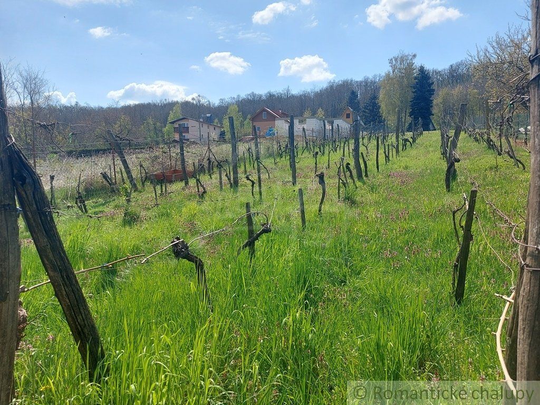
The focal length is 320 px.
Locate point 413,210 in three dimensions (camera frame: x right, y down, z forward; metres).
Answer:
(3.00, 0.17, 6.64)

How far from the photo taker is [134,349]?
2.18m

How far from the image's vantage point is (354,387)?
2.10 meters

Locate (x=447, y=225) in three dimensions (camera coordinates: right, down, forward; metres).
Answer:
(2.99, 0.39, 5.38)

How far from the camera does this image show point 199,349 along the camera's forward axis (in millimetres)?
2104

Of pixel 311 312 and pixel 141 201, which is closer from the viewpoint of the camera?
pixel 311 312

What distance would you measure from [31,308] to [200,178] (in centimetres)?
1393

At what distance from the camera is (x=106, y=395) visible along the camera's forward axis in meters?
1.83

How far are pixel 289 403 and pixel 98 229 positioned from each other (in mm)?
6262

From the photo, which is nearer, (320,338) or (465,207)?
(320,338)

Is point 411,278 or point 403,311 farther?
point 411,278

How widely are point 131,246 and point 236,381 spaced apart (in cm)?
403

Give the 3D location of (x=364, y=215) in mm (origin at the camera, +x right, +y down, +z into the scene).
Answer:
(1961, 268, 6602)

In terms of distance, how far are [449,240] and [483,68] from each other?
16521 millimetres

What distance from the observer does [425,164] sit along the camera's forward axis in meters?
13.8

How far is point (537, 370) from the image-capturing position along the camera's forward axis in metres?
1.41

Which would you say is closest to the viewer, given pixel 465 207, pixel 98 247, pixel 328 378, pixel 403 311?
pixel 328 378

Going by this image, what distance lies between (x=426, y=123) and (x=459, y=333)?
61.8m

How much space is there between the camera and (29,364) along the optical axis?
2070 millimetres

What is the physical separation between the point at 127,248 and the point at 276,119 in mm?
64280

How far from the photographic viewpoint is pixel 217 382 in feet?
7.06

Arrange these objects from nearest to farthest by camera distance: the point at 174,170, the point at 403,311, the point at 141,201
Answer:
the point at 403,311 → the point at 141,201 → the point at 174,170

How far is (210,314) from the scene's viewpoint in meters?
2.81
